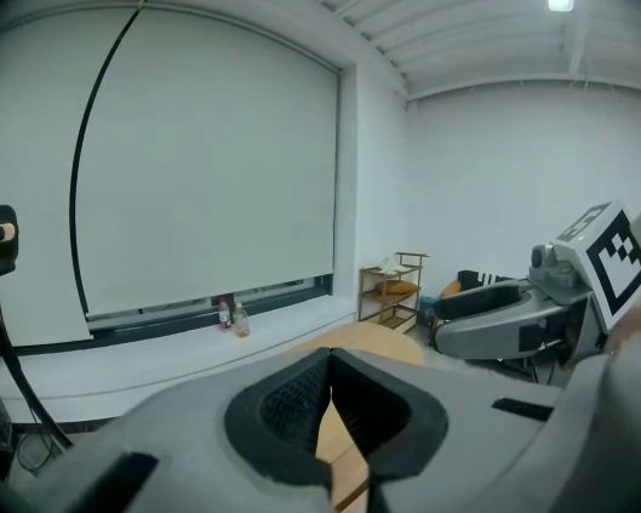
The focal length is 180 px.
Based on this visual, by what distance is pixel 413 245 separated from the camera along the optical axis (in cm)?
208.1

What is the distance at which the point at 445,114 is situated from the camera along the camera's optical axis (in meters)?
1.57

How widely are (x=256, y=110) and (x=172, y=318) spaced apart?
149.9 cm

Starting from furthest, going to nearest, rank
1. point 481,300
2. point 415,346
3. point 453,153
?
point 453,153 > point 415,346 > point 481,300

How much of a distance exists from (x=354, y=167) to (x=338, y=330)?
1.24m

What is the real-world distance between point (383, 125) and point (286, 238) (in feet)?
4.88

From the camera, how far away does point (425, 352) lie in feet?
4.54

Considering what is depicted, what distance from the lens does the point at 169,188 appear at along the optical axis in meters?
0.79

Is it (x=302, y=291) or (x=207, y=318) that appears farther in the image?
(x=302, y=291)

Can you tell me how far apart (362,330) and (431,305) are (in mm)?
1229

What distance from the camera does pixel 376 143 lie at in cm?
150.3

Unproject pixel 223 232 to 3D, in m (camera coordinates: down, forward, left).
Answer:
(-0.146, 1.025, 0.579)

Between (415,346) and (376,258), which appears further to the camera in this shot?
(376,258)

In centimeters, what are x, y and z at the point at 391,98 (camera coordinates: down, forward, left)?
(-180.2, 161.4, -78.4)

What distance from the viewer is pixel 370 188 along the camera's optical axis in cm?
151.7

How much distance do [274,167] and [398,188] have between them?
4.351 feet

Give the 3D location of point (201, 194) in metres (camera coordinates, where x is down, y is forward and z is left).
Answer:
(-0.349, 0.912, 0.670)

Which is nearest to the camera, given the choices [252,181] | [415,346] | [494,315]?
[494,315]

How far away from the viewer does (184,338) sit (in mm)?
928

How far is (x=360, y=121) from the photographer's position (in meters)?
1.34

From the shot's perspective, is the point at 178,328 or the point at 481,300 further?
the point at 178,328

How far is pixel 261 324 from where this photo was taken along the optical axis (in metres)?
1.18

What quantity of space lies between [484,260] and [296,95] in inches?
91.84
